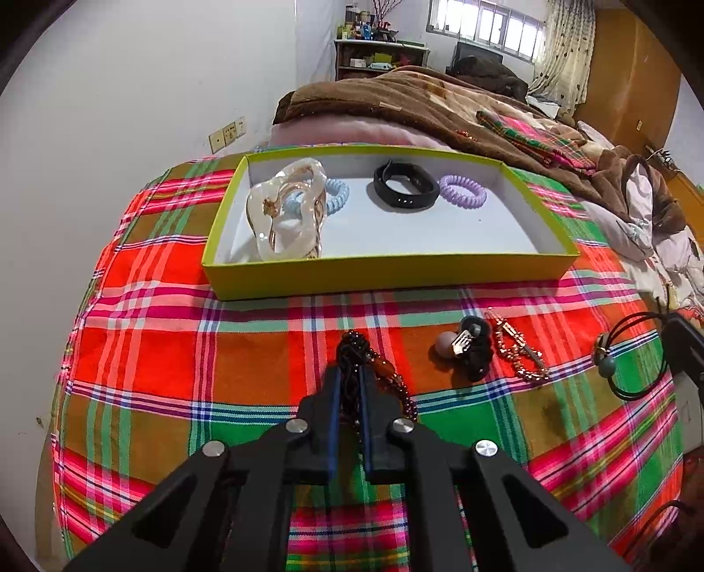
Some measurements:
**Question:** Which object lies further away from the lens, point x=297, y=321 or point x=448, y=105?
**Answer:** point x=448, y=105

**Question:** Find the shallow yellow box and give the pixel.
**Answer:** x=387, y=275

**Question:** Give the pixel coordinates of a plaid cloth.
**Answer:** x=185, y=352

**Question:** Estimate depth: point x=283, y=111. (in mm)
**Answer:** 417 mm

